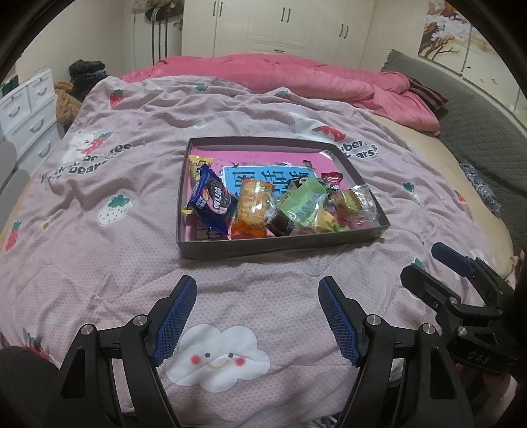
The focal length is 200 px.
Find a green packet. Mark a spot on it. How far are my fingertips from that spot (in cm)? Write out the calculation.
Where the fingertips would meet: pixel (259, 278), depth: about 13.1 cm
Green packet: pixel (302, 204), depth: about 26.1 cm
Ahead = object depth - fingertip depth = 26.1 - 13.1 = 13.0 cm
Right of the fingertips: about 5.7 cm
Down from the fingertips: about -6.3 cm
Straight-line distance = sqrt(ahead^2 + right^2 + down^2) = sqrt(13.0^2 + 5.7^2 + (-6.3)^2) = 15.5 cm
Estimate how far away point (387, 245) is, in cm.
27.7
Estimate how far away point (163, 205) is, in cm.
26.7
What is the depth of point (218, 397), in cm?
14.0
